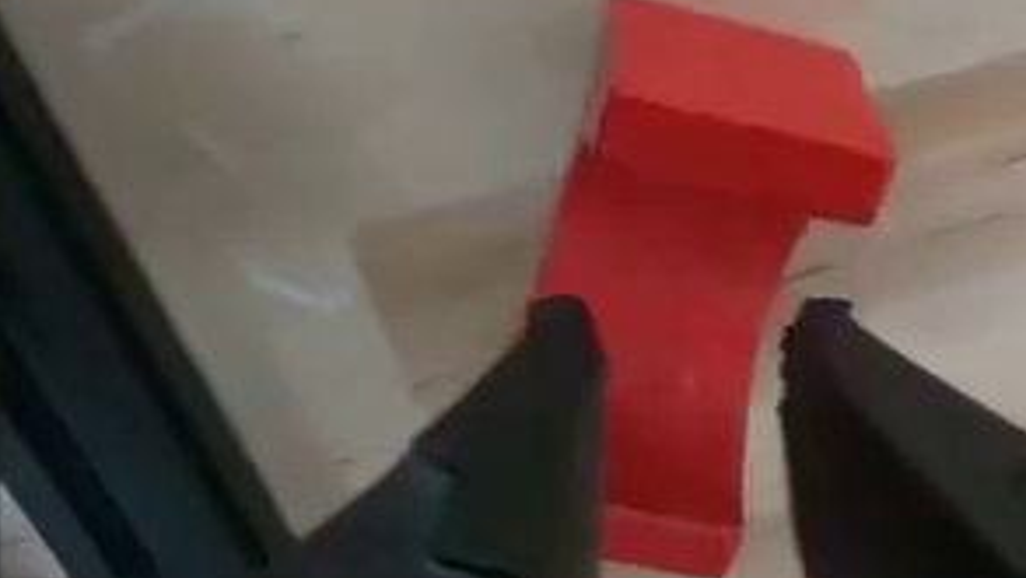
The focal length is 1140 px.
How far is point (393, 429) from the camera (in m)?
0.167
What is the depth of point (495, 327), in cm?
15.8
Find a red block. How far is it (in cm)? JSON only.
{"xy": [733, 141], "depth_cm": 10.7}
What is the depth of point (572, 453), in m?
0.076
